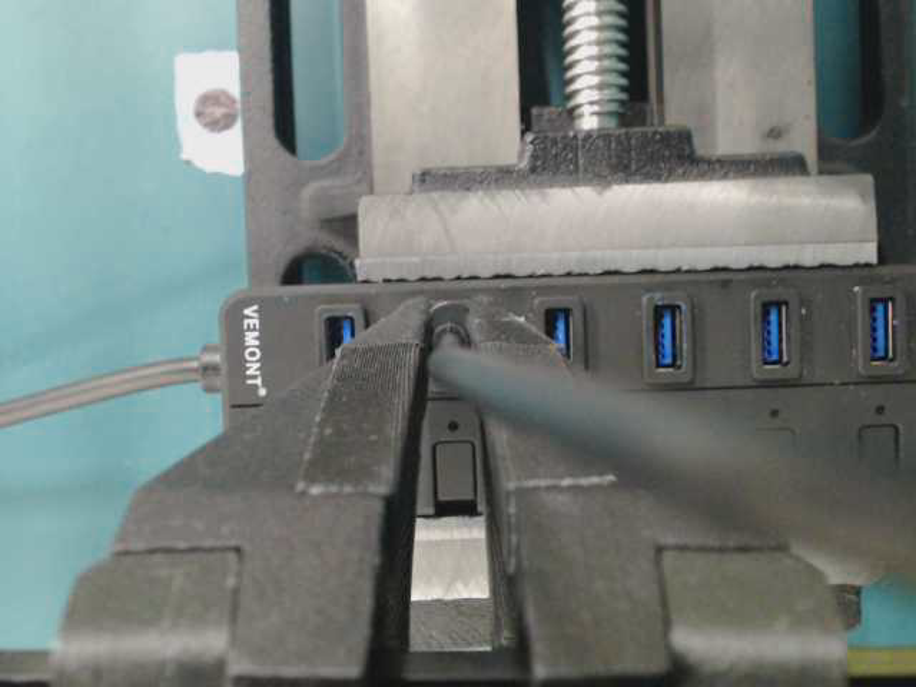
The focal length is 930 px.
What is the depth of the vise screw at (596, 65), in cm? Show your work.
True size ≈ 1.3 cm
Endpoints: (564, 65), (627, 65)
Size in the image = 627 - 564 = 63 px
Depth = focal length × true size / size in the image = 930 × 1.3 / 63 = 19.2 cm
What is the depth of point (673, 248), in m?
0.179
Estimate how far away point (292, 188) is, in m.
0.221
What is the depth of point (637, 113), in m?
0.209
